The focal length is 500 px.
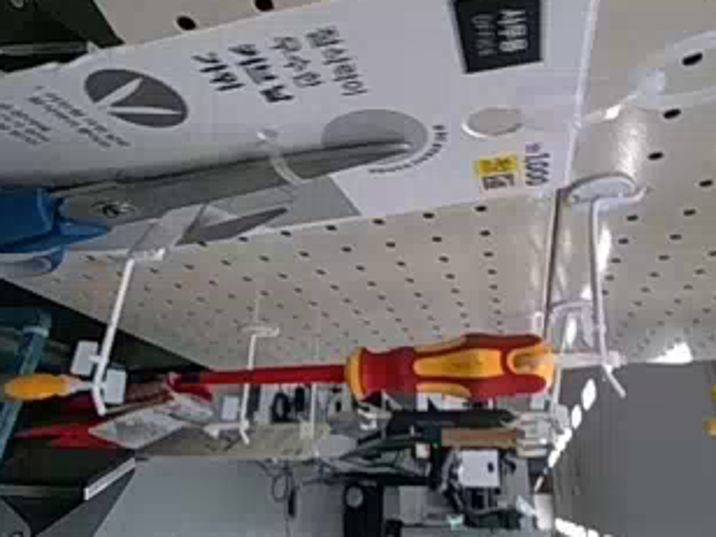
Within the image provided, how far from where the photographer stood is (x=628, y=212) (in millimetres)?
276

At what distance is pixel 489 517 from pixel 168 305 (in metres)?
3.782

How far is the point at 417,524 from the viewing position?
330.6cm

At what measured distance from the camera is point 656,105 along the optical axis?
20.2cm

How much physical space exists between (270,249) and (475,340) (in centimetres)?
15.1

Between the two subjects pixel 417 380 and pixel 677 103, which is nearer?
pixel 677 103

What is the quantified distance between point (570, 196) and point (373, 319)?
0.229 m

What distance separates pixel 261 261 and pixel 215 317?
5.19 inches

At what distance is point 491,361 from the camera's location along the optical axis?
0.235m

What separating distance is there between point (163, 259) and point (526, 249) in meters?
0.242

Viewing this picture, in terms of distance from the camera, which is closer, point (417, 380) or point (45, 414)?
point (417, 380)

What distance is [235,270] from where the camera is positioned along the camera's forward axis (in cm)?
36.3

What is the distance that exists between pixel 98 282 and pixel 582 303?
373 millimetres

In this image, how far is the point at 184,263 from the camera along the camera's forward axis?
35.5 centimetres

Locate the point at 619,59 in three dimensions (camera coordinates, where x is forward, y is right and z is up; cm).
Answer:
(18.2, 9.7, 7.8)

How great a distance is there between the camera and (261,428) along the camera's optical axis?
1.940 ft

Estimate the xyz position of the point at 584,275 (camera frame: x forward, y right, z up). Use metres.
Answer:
(0.348, 0.160, -0.005)

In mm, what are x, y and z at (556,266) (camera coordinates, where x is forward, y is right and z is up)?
(339, 136, 2)

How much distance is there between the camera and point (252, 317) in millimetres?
452

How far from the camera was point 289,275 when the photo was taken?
1.201 feet

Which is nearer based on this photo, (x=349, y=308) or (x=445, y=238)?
(x=445, y=238)

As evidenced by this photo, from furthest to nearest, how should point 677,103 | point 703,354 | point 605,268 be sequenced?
point 703,354 > point 605,268 > point 677,103

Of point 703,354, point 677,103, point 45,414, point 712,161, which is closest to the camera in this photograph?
point 677,103
